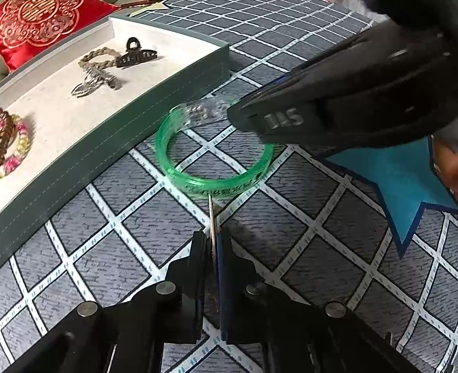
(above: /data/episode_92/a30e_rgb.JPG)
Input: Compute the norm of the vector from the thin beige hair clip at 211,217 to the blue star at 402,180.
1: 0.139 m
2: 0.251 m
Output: 1
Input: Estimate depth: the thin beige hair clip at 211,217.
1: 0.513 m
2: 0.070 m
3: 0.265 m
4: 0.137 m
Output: 4
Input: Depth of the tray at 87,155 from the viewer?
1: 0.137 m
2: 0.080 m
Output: 1
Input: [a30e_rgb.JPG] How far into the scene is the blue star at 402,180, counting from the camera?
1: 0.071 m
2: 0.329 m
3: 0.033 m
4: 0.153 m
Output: 4
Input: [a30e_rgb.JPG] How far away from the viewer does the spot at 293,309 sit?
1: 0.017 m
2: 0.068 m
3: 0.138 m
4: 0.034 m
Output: 2
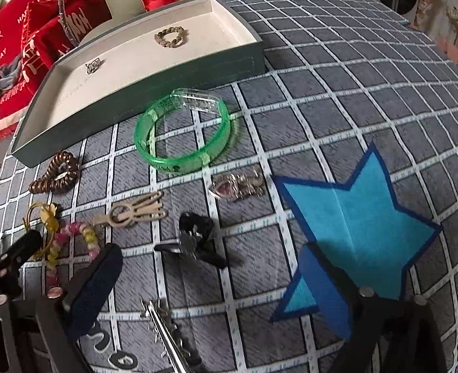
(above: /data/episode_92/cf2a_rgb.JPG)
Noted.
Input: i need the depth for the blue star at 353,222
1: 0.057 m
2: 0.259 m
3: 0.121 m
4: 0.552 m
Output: 3
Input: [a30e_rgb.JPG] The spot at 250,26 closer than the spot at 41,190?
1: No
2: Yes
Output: 1
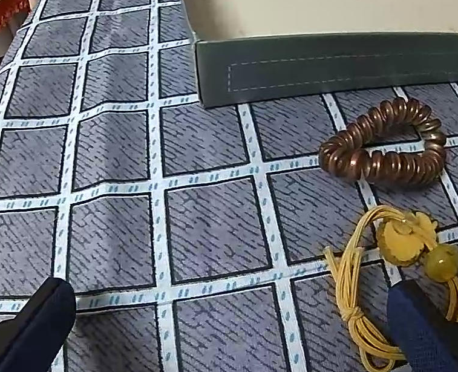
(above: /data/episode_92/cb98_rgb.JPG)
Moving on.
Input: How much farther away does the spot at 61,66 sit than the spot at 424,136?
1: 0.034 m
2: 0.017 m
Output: 1
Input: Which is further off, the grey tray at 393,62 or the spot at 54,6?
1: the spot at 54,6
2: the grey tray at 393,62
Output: 1
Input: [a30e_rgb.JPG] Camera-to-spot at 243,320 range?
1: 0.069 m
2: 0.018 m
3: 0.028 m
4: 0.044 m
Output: 1
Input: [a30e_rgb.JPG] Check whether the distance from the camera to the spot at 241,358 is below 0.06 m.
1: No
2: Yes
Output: 1
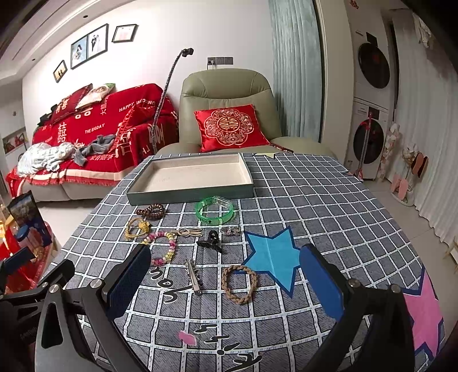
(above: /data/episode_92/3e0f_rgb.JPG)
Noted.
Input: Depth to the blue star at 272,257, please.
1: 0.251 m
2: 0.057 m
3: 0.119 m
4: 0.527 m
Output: 1
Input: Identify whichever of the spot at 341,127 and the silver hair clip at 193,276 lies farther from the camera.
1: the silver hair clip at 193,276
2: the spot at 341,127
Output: 2
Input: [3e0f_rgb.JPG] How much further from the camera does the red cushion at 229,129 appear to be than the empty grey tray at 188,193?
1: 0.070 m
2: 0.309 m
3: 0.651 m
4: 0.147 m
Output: 3
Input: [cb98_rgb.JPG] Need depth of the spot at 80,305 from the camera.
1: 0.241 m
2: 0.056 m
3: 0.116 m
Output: 3
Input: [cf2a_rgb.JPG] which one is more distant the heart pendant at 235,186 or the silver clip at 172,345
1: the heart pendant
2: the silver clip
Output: 1
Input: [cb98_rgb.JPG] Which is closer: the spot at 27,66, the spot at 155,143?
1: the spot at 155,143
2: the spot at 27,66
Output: 1
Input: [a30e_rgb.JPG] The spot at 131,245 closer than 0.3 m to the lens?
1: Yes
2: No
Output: 1
